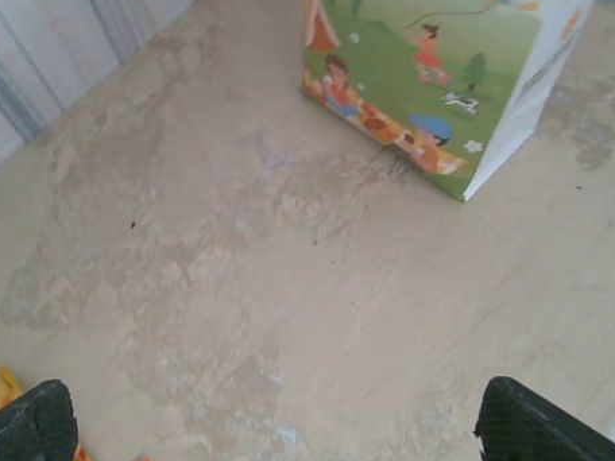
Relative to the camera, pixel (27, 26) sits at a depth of 468 millimetres.
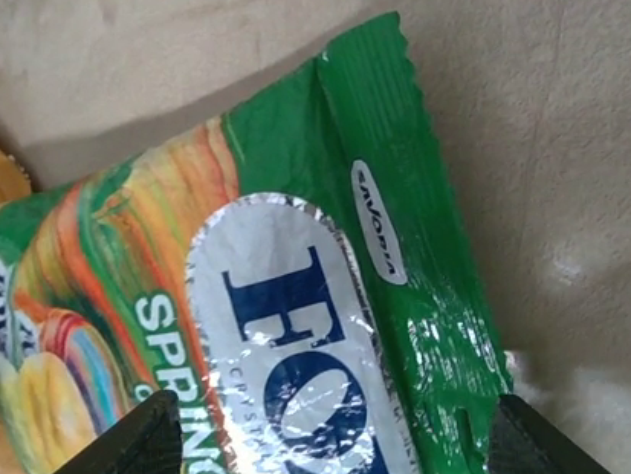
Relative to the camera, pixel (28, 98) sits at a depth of 179 millimetres.
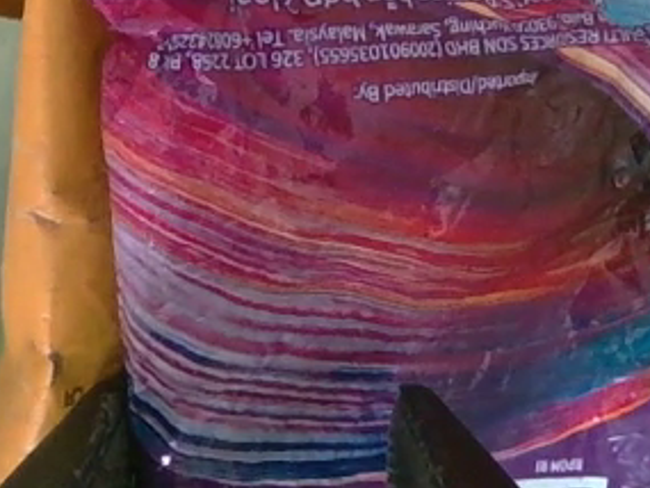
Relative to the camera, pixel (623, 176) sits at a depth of 112 millimetres.
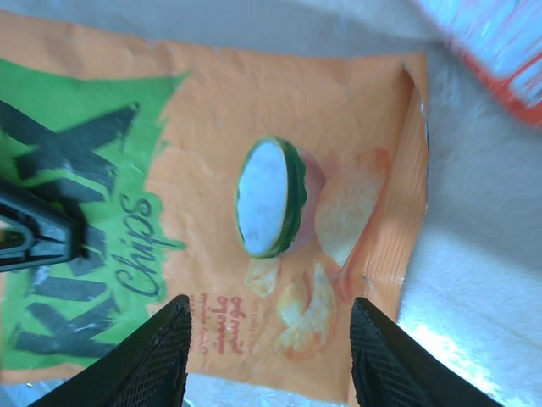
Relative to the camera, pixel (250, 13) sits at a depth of 170 millimetres.
